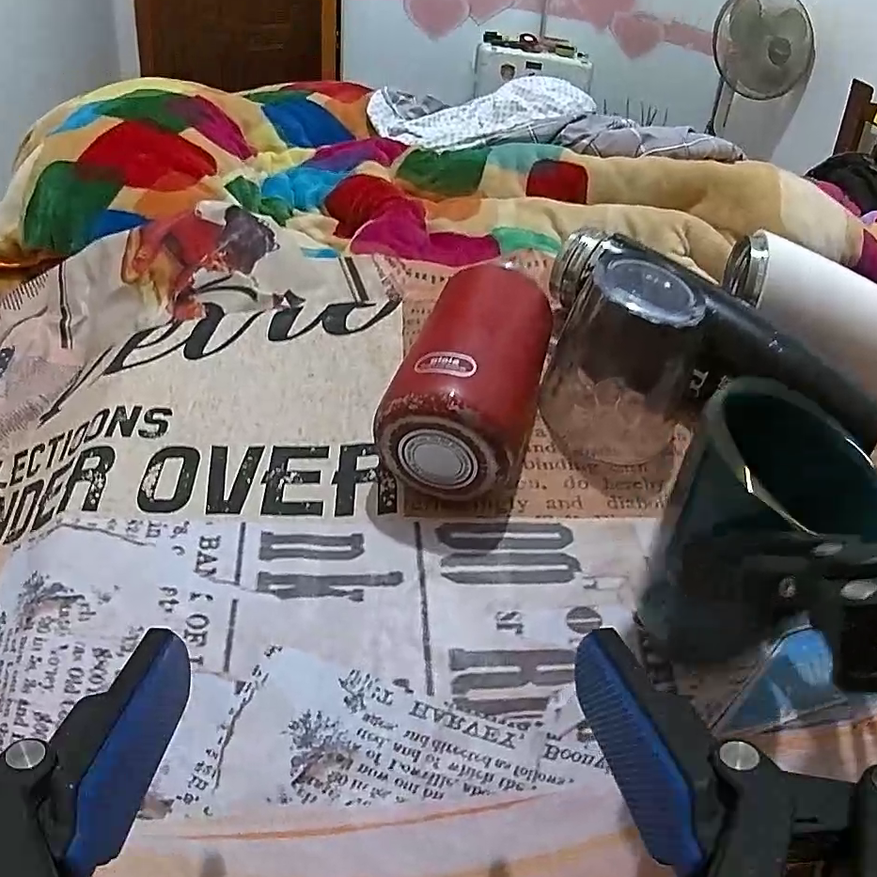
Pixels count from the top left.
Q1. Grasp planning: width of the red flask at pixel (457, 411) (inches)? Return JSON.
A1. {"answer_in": 2.3}

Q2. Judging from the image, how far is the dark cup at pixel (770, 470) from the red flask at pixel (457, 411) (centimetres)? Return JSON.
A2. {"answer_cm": 11.7}

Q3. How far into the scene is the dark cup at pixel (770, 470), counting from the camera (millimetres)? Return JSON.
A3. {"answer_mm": 170}

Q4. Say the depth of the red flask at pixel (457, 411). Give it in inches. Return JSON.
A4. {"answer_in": 8.1}

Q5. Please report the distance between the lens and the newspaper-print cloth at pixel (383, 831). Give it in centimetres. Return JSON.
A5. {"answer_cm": 16.6}

